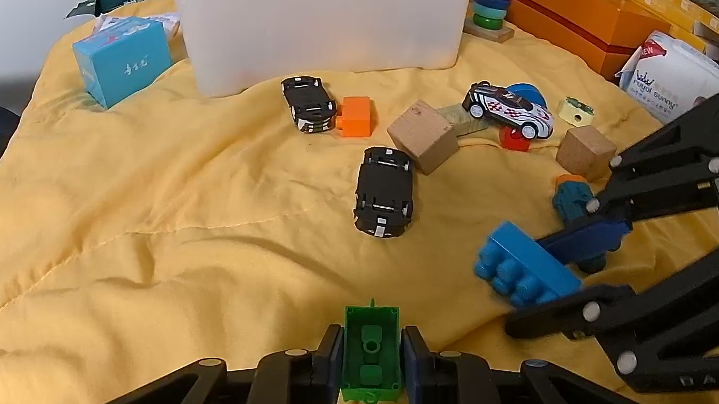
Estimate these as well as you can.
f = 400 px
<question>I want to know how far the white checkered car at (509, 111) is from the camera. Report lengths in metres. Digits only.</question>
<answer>0.241</answer>
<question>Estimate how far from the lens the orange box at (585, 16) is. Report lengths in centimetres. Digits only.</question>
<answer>34.7</answer>
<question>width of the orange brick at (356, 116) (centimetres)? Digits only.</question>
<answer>2.5</answer>
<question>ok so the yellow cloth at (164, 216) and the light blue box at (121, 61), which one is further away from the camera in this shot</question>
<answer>light blue box</answer>
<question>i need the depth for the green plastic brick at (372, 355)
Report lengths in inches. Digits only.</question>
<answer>5.5</answer>
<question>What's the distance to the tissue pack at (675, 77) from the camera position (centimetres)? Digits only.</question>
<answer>27.2</answer>
